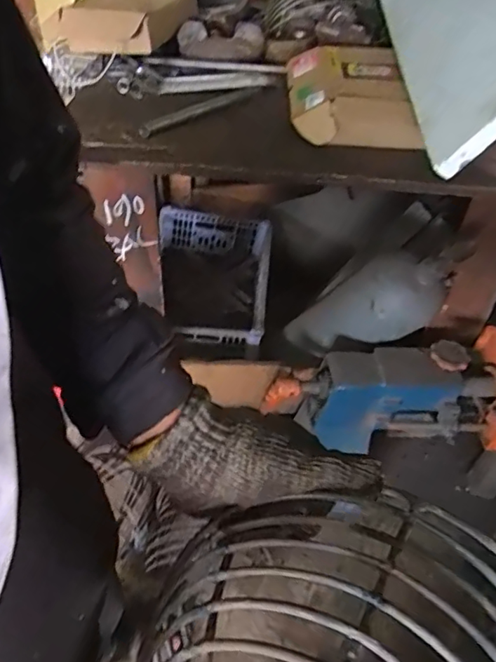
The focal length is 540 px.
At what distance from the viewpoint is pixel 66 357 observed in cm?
35.4

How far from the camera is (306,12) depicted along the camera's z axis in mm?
1235

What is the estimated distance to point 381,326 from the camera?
1.05m

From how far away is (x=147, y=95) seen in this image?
3.478 ft

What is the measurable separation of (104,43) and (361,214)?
82.1 centimetres

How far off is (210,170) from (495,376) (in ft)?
2.18

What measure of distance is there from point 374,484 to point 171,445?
0.415 feet

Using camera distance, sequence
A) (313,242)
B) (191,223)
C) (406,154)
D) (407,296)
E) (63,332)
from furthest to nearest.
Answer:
(313,242), (191,223), (407,296), (406,154), (63,332)

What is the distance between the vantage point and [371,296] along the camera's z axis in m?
1.04

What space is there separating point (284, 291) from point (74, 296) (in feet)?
5.18

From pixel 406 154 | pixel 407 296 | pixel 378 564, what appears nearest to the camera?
pixel 378 564

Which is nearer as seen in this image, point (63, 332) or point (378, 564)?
point (378, 564)

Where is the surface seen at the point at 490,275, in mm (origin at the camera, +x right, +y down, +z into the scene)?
(449, -106, 1080)

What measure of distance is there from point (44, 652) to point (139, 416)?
13.9cm

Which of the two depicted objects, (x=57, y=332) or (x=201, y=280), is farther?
(x=201, y=280)

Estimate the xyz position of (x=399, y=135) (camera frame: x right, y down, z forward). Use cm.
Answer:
(22.9, -30.2, 85.8)

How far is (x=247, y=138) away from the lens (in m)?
0.90

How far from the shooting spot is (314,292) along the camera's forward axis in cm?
183.5

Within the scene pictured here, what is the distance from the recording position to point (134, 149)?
2.812 feet

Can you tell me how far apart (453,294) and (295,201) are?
66.9 centimetres

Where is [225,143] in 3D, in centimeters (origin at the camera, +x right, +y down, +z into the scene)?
(-3.9, -30.6, 87.4)

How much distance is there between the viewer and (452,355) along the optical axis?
1012 mm

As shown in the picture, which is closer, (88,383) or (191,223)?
(88,383)
